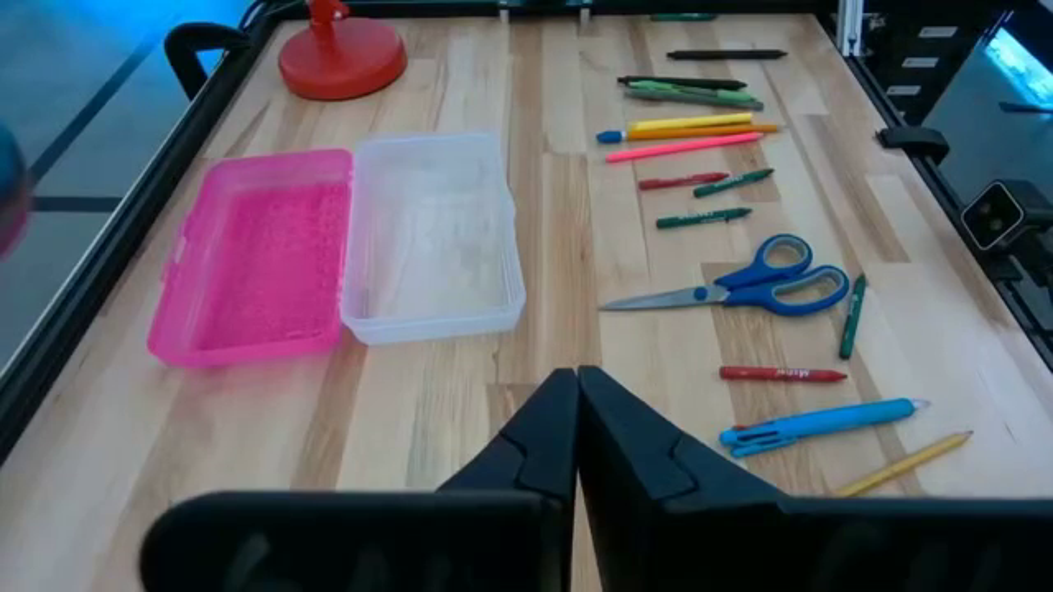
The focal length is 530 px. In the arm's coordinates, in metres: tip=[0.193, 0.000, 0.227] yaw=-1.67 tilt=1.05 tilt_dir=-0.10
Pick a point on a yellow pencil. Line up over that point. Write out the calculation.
Yellow pencil: at (945, 444)
Spot straight below the gripper: below the image
Error right in the image ≈ 0.260 m
Error up in the image ≈ 0.095 m
Image right, in the arm's axes = (cos(yaw), sin(yaw)) = (cos(-1.67), sin(-1.67)) = (-0.099, -0.995)
Image up, in the arm's axes = (-sin(yaw), cos(yaw)) = (0.995, -0.099)
Move = error right × image right + error up × image up = 0.260 × (-0.099, -0.995) + 0.095 × (0.995, -0.099) = (0.069, -0.268) m
Goal = tip + move = (0.193, 0.000) + (0.069, -0.268) = (0.262, -0.268) m
Distance to move = √(0.069² + (-0.268)²) = 0.277 m
Lined up before the move (within 0.02 m)? 0.277 ≥ 0.02, so no
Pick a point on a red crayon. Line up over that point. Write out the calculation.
Red crayon: at (732, 372)
Spot straight below the gripper: below the image
Error right in the image ≈ 0.132 m
Error up in the image ≈ 0.150 m
Image right, in the arm's axes = (cos(yaw), sin(yaw)) = (cos(-1.67), sin(-1.67)) = (-0.099, -0.995)
Image up, in the arm's axes = (-sin(yaw), cos(yaw)) = (0.995, -0.099)
Move = error right × image right + error up × image up = 0.132 × (-0.099, -0.995) + 0.150 × (0.995, -0.099) = (0.136, -0.146) m
Goal = tip + move = (0.193, 0.000) + (0.136, -0.146) = (0.329, -0.146) m
Distance to move = √(0.136² + (-0.146)²) = 0.200 m
Lined up before the move (within 0.02 m)? 0.200 ≥ 0.02, so no
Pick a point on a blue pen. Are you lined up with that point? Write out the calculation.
Blue pen: at (774, 434)
Spot straight below the gripper: below the image
Error right in the image ≈ 0.147 m
Error up in the image ≈ 0.101 m
Image right, in the arm's axes = (cos(yaw), sin(yaw)) = (cos(-1.67), sin(-1.67)) = (-0.099, -0.995)
Image up, in the arm's axes = (-sin(yaw), cos(yaw)) = (0.995, -0.099)
Move = error right × image right + error up × image up = 0.147 × (-0.099, -0.995) + 0.101 × (0.995, -0.099) = (0.086, -0.156) m
Goal = tip + move = (0.193, 0.000) + (0.086, -0.156) = (0.279, -0.156) m
Distance to move = √(0.086² + (-0.156)²) = 0.178 m
Lined up (within 0.02 m)? 0.178 ≥ 0.02, so no
